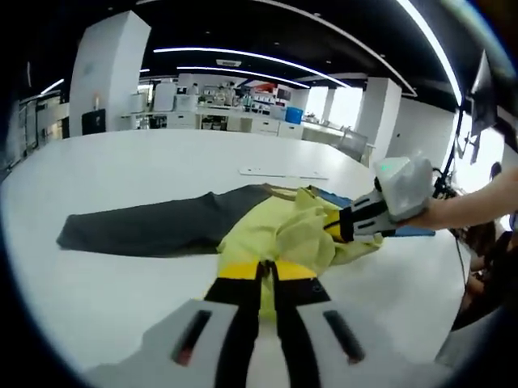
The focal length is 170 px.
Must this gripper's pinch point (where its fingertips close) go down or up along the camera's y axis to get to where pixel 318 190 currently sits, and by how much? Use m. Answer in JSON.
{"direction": "up", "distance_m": 0.048}

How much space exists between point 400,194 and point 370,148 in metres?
3.901

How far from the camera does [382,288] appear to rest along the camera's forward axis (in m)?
0.184

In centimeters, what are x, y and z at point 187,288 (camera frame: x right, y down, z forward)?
(-8.9, 11.3, 15.7)

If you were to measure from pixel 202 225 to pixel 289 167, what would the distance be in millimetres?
389

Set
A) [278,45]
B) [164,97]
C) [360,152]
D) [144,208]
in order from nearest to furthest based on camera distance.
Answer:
[144,208]
[164,97]
[360,152]
[278,45]

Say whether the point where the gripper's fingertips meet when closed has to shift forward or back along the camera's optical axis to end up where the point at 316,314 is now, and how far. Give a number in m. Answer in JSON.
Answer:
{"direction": "back", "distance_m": 0.069}

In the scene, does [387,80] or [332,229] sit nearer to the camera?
[332,229]

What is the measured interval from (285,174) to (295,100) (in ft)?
21.897

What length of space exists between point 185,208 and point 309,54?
510.8cm

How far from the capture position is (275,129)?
2.416 meters

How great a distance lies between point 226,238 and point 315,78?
710.4 cm

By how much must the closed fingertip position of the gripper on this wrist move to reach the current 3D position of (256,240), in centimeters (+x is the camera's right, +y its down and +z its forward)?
(-1.1, 2.6, 12.1)

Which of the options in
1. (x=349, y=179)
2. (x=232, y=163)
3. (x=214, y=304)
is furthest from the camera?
(x=349, y=179)

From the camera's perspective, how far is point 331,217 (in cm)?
28.5

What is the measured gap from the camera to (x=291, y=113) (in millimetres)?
2639

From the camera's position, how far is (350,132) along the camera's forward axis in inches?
107.67

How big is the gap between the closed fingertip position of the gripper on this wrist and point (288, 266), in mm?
27

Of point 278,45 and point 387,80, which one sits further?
point 278,45

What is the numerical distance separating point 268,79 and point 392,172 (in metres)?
6.997

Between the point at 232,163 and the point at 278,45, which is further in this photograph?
the point at 278,45

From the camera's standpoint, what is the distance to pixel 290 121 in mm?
2687

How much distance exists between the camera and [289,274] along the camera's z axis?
0.095 m

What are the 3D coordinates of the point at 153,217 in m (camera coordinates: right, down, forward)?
(-0.190, 0.047, 0.242)

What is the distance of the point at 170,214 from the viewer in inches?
10.18

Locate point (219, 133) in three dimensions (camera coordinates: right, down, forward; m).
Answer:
(-0.250, -0.303, 0.875)

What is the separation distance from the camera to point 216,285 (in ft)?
0.268
